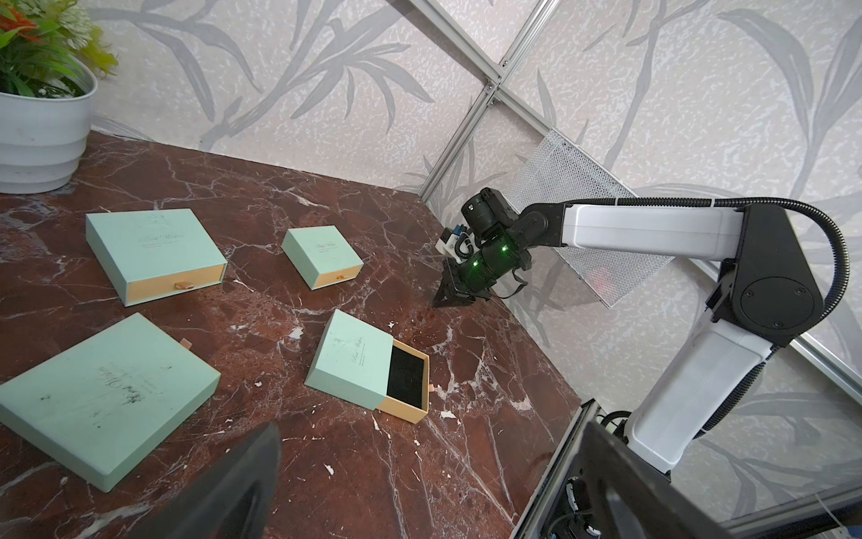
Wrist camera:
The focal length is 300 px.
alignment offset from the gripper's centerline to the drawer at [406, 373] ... 0.031 metres left and 0.229 metres down
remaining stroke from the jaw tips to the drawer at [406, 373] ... 0.258 metres
